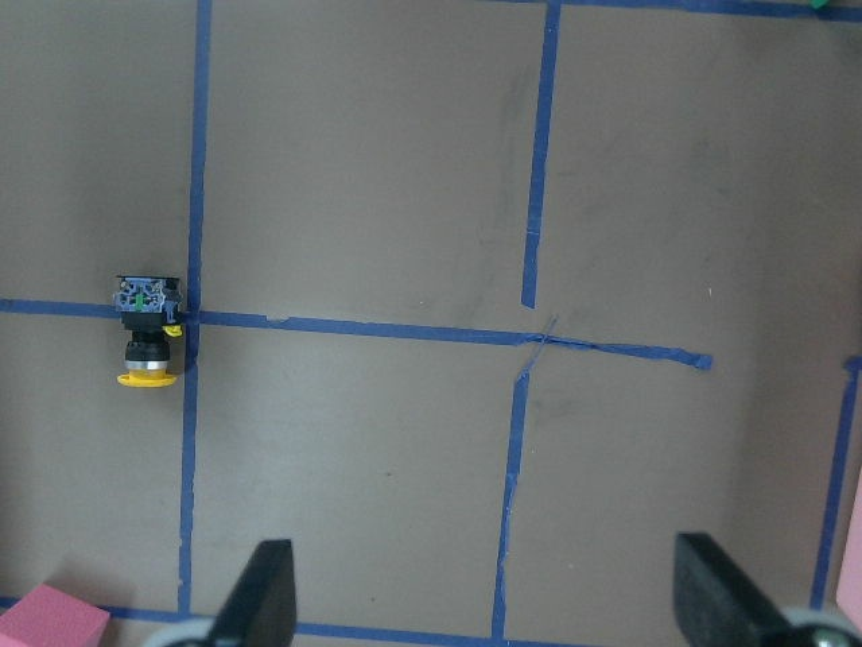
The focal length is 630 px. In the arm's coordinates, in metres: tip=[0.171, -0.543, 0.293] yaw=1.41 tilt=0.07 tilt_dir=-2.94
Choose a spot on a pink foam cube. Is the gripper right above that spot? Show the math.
Pink foam cube: pixel (49, 619)
Spot straight below the gripper: (463, 387)
Error right in the picture ≈ -0.310 m
Error up in the picture ≈ -0.165 m
Picture right, in the arm's axes = (cos(yaw), sin(yaw)) = (cos(1.41), sin(1.41)) = (0.160, 0.987)
Picture up, in the arm's axes = (-sin(yaw), cos(yaw)) = (-0.987, 0.160)
Move = error right × picture right + error up × picture up = -0.310 × (0.160, 0.987) + (-0.165) × (-0.987, 0.160) = (0.113, -0.332) m
Goal = tip + move = (0.171, -0.543) + (0.113, -0.332) = (0.284, -0.875) m
Distance to move = √(0.113² + (-0.332)²) = 0.351 m
Lined up (within 0.02 m)? 0.351 ≥ 0.02, so no
